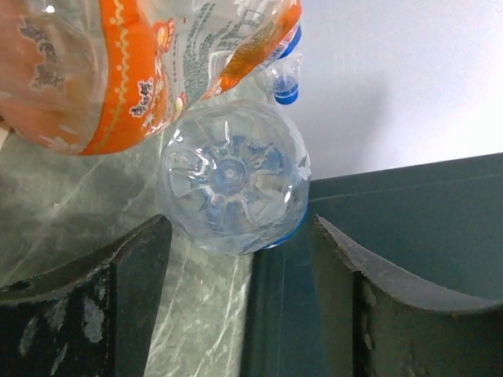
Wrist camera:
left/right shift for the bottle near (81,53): 29 mm left.
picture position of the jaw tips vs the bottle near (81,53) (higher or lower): Lower.
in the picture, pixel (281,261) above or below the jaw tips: Below.
